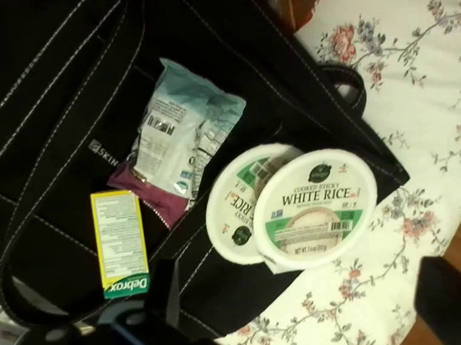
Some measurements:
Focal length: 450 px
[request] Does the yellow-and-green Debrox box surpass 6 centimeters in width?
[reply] No.
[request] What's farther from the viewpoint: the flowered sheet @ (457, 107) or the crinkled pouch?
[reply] The flowered sheet is the more distant one.
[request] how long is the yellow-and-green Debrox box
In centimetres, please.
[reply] About 10 centimeters, I think.
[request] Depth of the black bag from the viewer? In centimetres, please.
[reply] 45 centimeters or so.
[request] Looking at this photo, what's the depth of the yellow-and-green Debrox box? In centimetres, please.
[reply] Estimated at 44 centimeters.
